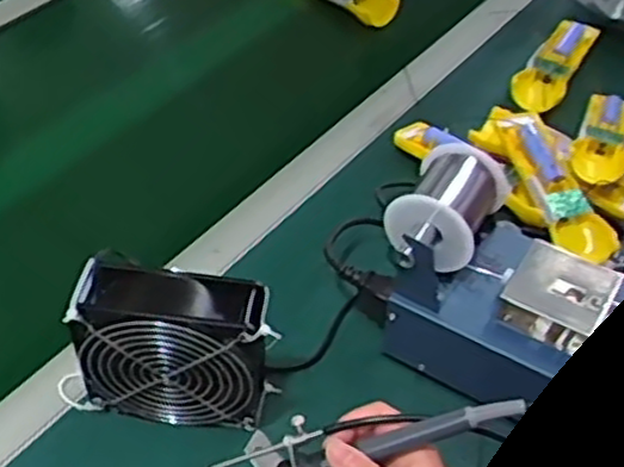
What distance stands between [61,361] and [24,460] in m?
0.074

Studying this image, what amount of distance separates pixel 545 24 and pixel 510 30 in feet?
0.151

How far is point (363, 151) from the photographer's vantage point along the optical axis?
0.740m

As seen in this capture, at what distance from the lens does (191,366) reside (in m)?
0.523

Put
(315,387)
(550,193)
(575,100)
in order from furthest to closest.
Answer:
(575,100) > (550,193) > (315,387)

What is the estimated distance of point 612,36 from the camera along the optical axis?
2.822ft

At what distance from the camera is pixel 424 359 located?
1.930 feet

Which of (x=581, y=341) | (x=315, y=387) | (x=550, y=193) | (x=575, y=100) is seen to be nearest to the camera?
(x=581, y=341)

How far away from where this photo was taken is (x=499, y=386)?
557mm

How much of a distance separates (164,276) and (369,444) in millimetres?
165

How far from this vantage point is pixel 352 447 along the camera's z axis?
0.460 meters

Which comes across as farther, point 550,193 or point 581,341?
point 550,193

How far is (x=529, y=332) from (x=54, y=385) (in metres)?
0.337

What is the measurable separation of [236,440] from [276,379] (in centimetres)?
5.4

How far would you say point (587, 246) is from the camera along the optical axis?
65.9 centimetres

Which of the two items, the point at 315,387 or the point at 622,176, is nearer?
the point at 315,387

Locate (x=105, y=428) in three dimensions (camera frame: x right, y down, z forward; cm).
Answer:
(-14.5, 13.7, 57.4)

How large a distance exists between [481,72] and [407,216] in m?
0.426

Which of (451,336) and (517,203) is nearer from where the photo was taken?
(451,336)

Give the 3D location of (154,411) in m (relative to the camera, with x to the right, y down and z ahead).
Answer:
(-0.110, 0.125, 0.571)

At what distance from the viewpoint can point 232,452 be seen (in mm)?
562

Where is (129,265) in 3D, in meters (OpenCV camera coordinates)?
(-0.119, 0.021, 0.532)

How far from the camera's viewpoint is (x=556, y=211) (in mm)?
658
